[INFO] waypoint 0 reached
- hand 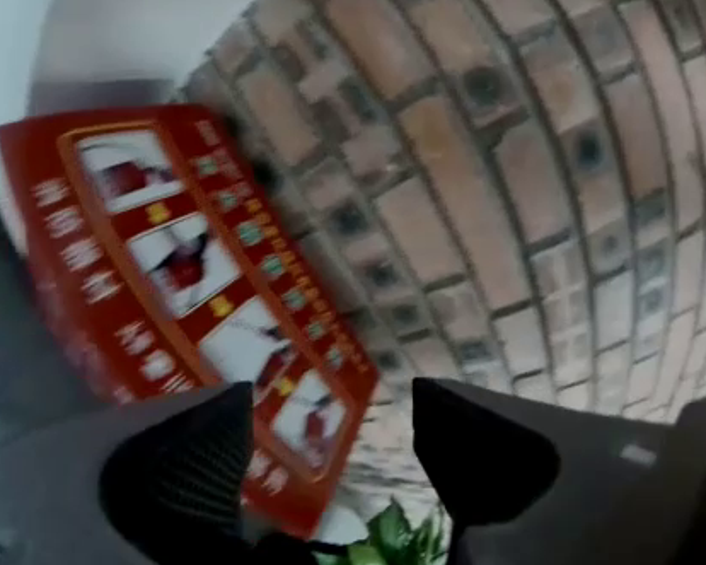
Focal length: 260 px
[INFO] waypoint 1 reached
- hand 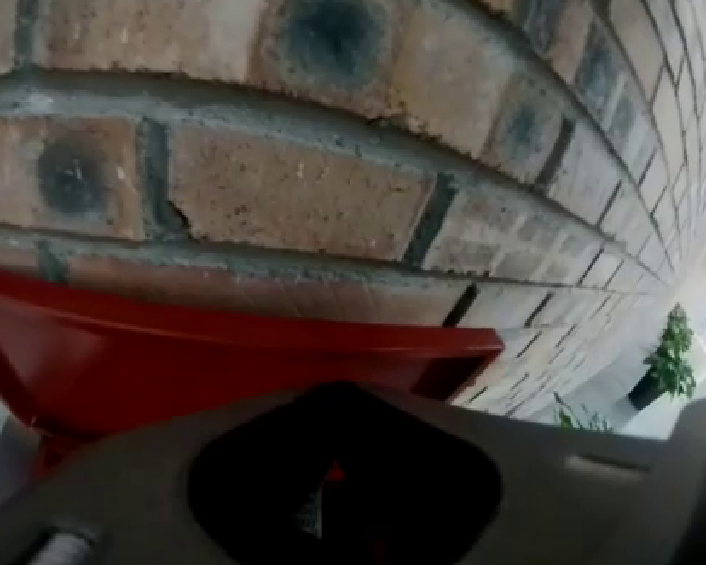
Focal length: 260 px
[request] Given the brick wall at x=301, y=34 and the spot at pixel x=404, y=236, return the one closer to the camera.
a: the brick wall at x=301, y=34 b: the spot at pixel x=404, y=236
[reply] a
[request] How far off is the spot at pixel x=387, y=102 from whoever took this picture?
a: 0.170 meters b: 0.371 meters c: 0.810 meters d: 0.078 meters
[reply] d
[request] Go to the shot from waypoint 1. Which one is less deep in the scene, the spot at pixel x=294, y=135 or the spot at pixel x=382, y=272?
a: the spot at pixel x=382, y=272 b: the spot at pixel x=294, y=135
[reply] b
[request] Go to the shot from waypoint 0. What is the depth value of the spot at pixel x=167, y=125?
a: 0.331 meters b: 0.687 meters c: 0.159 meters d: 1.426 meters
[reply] c
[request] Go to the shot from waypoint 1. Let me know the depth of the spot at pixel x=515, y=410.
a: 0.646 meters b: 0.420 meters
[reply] a
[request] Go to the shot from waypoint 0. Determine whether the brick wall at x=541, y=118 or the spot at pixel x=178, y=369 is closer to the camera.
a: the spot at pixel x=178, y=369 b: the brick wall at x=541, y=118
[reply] a
